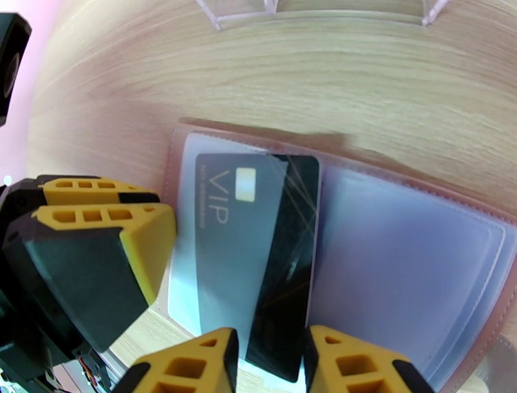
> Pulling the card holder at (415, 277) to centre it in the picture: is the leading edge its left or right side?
left
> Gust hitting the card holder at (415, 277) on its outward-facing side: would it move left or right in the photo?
left
